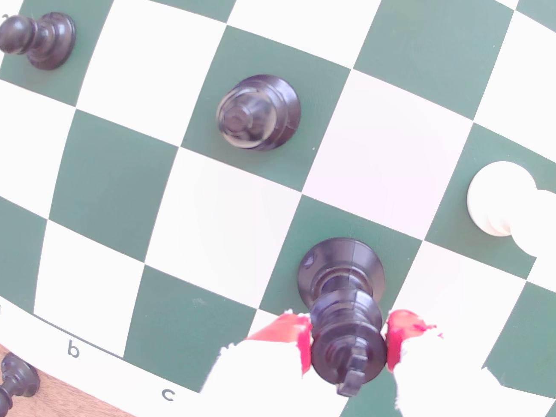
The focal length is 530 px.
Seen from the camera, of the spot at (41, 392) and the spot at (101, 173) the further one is the spot at (41, 392).
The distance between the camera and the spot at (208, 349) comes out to 15.5 cm.
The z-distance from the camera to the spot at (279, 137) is 12.6 cm.
